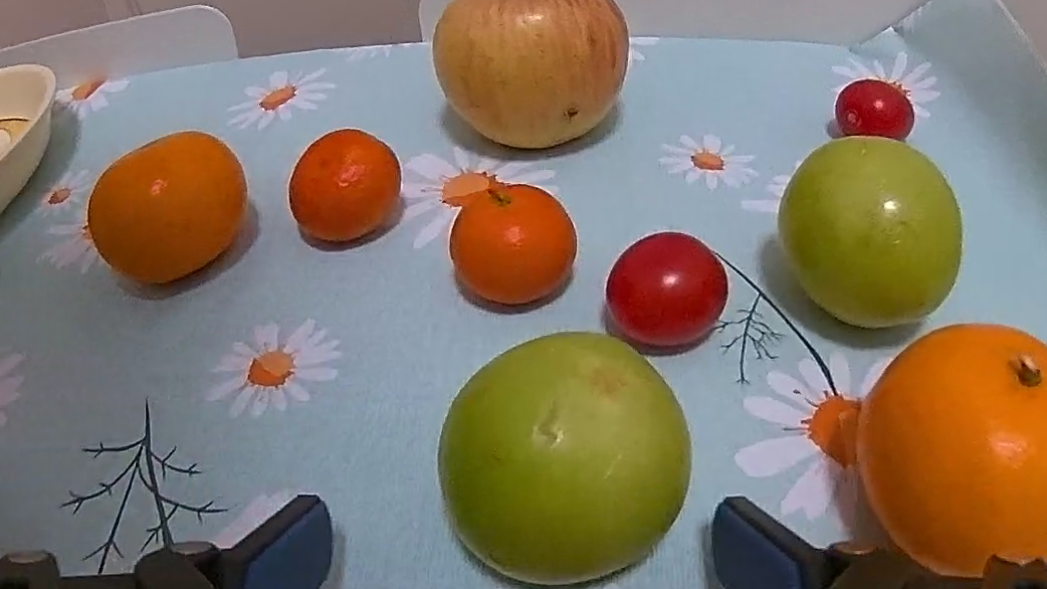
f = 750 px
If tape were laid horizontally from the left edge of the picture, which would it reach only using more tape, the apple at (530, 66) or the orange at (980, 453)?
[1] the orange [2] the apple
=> [1] the orange
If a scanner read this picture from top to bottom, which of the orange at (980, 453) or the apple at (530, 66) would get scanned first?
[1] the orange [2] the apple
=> [2] the apple
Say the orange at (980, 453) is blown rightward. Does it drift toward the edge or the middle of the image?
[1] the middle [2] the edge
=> [2] the edge
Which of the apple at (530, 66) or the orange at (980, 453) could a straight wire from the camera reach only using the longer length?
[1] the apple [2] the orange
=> [1] the apple
